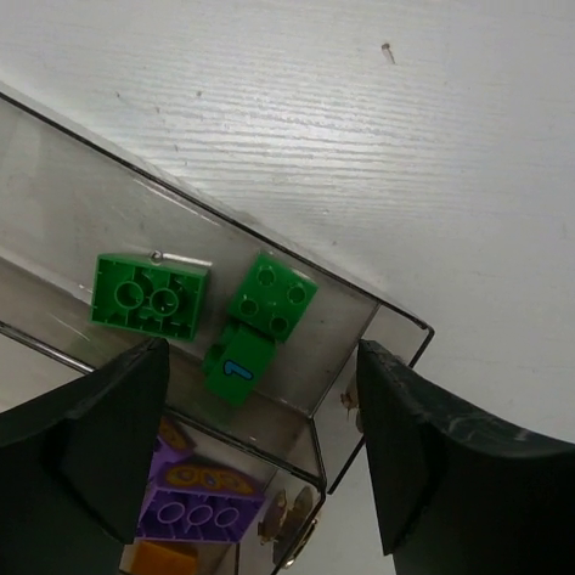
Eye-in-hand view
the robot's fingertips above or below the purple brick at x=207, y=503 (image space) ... above
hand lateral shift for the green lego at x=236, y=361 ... 1.3 centimetres left
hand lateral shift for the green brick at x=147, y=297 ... 5.5 centimetres left
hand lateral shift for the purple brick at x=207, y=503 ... 3.0 centimetres left
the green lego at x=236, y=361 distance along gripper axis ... 3.0 centimetres
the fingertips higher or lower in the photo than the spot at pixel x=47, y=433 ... higher
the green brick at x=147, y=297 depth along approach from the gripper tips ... 5.6 centimetres
